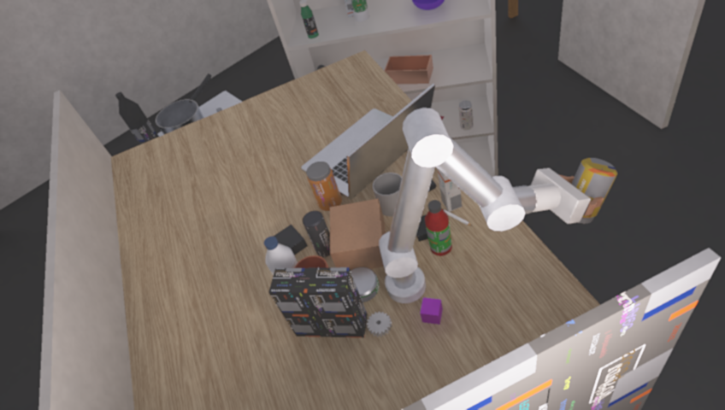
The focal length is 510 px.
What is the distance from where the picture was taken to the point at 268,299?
1288 mm

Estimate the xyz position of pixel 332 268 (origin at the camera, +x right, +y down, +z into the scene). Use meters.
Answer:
(-0.063, 0.133, 1.064)

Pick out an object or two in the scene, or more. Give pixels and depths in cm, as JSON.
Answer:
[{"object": "block", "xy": [431, 311], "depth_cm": 112.5}, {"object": "mug", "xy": [387, 187], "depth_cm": 141.6}, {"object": "box", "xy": [356, 234], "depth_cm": 125.3}, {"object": "can", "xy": [366, 283], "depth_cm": 121.7}]

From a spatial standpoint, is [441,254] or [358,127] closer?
[441,254]

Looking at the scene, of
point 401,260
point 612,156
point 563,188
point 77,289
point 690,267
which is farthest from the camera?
point 612,156

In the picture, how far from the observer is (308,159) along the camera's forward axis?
5.301 ft

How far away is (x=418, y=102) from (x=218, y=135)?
2.565 feet

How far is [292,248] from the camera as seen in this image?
53.02 inches

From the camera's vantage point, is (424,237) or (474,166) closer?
(474,166)

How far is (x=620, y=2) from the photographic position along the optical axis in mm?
2478

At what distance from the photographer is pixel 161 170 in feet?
5.693

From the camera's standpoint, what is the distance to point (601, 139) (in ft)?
8.617

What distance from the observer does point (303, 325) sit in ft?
3.783

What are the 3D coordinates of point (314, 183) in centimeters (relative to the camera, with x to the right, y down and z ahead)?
(-12.9, -5.8, 136.2)

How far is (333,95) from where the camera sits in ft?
5.973

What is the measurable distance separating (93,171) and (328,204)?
784mm

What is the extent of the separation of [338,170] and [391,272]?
51.0 centimetres

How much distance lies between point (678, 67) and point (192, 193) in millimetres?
2182
